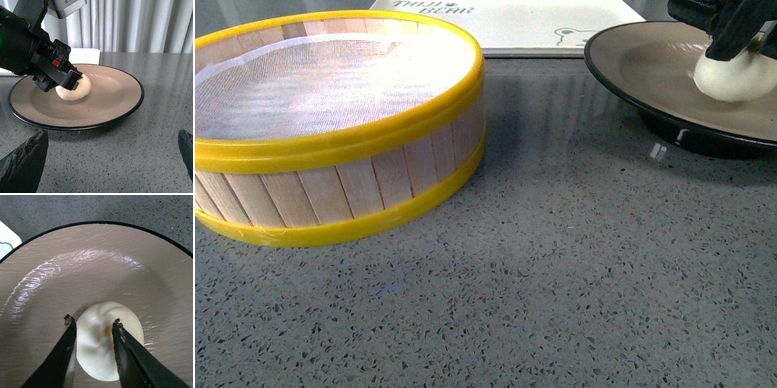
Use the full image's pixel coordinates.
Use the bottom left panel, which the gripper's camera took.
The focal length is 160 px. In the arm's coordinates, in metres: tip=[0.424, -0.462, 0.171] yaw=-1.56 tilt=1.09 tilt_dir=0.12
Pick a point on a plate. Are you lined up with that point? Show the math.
Plate: at (69, 275)
Spot straight below the gripper: (93, 331)
Offset right in the picture: about -0.025 m
Offset up in the picture: about 0.073 m
Picture right, in the arm's axes = (cos(yaw), sin(yaw)) = (cos(-1.56), sin(-1.56)) = (0.011, -1.000)
Picture up, in the arm's axes = (-sin(yaw), cos(yaw)) = (1.000, 0.011)
Move = offset right * picture right + offset up * picture up = -0.025 * (0.011, -1.000) + 0.073 * (1.000, 0.011) = (0.073, 0.026) m
Target = tip + move = (0.424, -0.462) + (0.073, 0.026) = (0.497, -0.436) m
Length of the move = sqrt(0.073^2 + 0.026^2) = 0.077 m
Lined up (within 0.02 m)? 0.077 >= 0.02, so no
